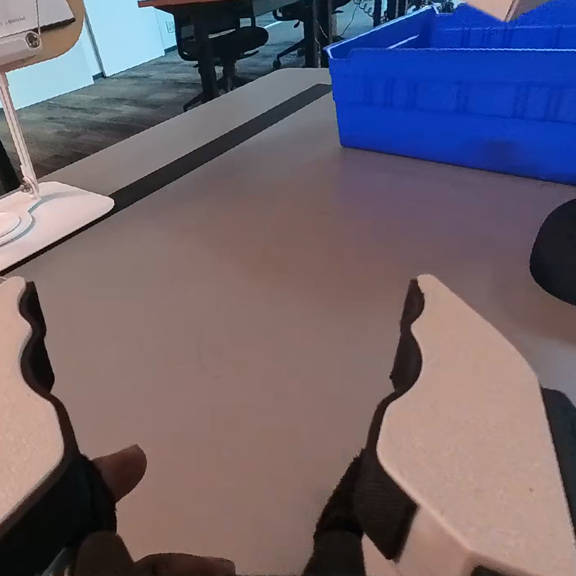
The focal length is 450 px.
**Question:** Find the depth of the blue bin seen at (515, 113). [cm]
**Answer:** 40.1 cm

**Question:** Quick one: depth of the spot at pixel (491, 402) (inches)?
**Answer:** 3.4 in

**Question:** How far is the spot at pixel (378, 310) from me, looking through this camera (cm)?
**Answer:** 30.3 cm

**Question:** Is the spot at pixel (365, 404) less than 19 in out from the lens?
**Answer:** yes

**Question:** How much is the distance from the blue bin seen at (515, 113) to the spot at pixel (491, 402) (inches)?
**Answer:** 15.0 in

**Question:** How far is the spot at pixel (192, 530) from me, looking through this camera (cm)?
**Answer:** 19.1 cm

